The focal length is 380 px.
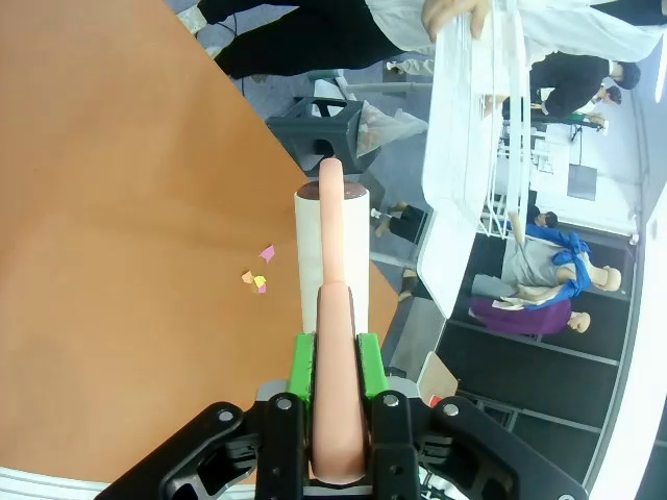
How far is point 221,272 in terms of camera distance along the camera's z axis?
1.784ft

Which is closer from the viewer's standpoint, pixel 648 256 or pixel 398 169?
pixel 398 169

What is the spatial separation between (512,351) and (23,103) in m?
4.883

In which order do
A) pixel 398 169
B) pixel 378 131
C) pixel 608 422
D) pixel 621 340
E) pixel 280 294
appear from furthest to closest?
pixel 621 340, pixel 608 422, pixel 398 169, pixel 378 131, pixel 280 294

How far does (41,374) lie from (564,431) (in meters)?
4.832

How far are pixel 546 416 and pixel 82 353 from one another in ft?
15.503

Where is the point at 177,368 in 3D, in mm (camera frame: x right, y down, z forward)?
(-223, 162, 501)

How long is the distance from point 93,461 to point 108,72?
49.3 cm

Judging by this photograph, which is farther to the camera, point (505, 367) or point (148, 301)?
point (505, 367)

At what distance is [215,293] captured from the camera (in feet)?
1.768

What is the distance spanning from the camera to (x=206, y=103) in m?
0.459

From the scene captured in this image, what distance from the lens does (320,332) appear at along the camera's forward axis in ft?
0.488

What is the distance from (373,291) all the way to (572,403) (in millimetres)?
4142

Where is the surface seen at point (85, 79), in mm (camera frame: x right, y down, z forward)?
(-265, -190, 314)

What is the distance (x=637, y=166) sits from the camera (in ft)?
12.618

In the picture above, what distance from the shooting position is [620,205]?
3985 millimetres

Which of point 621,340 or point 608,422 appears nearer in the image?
point 608,422

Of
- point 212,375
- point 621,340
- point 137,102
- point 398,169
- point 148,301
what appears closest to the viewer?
point 137,102

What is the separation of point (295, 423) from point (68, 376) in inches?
16.03

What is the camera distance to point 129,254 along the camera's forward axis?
1.348 ft

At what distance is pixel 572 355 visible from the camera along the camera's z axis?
150.84 inches

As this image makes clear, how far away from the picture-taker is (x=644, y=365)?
3115 mm

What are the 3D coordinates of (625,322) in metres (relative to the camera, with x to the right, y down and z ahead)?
(3.623, 0.815, 3.616)
